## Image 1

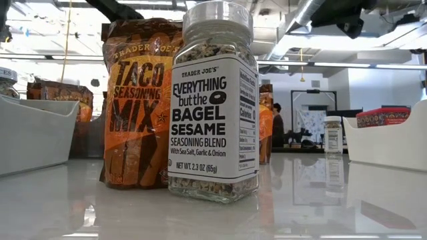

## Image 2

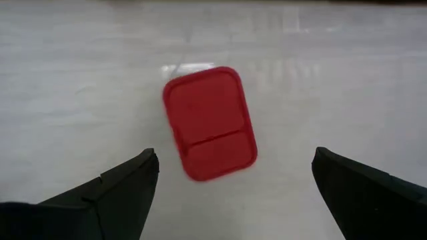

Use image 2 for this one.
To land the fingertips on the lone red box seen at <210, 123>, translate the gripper 1 centimeter to the left, 1 centimeter up and 2 centimeters forward.
